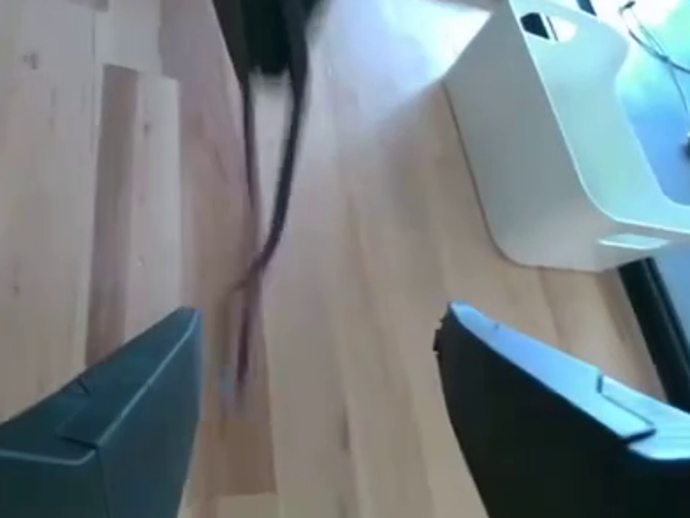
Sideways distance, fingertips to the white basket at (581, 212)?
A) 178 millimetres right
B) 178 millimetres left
A
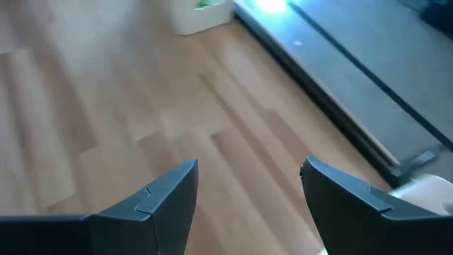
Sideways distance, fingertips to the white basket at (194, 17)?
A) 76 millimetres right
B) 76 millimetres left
B
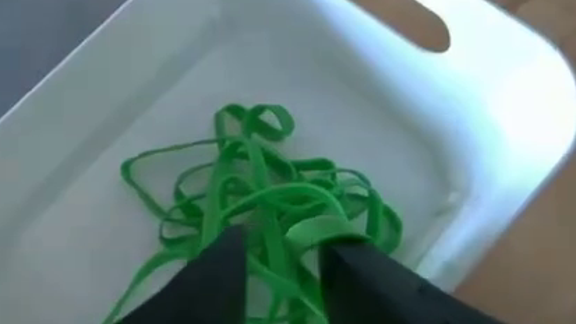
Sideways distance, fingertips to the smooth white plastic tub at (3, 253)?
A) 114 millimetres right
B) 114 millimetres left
B
